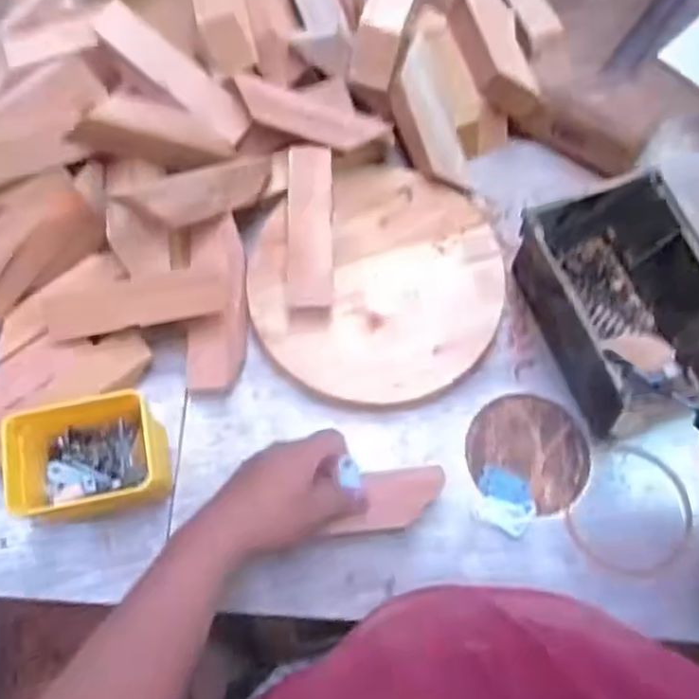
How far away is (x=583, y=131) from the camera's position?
27.32 inches

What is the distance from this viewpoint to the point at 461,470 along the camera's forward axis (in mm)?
614

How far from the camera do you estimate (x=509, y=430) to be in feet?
2.07

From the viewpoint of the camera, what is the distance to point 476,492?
1.994ft

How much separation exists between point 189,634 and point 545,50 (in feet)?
2.13

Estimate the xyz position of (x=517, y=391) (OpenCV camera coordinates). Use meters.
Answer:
(0.158, 0.040, 0.644)

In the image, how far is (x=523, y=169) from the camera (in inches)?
29.46

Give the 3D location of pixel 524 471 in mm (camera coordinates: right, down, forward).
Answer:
(158, 110, 619)

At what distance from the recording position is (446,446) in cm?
61.9

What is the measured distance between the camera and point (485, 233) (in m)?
0.66

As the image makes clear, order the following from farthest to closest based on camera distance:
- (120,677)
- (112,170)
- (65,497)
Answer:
(112,170) > (65,497) > (120,677)

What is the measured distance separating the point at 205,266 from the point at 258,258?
0.05 metres

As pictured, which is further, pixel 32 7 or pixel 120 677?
pixel 32 7

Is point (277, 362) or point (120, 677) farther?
point (277, 362)

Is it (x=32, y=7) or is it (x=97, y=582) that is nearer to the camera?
(x=97, y=582)

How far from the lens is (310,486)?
53.3cm

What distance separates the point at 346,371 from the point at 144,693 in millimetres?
310

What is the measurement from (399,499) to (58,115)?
0.46 m

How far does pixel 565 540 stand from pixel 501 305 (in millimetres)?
215

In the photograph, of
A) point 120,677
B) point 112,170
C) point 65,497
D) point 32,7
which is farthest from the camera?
point 32,7

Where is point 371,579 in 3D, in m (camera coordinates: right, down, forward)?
(0.019, 0.195, 0.584)

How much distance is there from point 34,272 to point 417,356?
0.35m

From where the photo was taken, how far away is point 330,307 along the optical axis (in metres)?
0.64
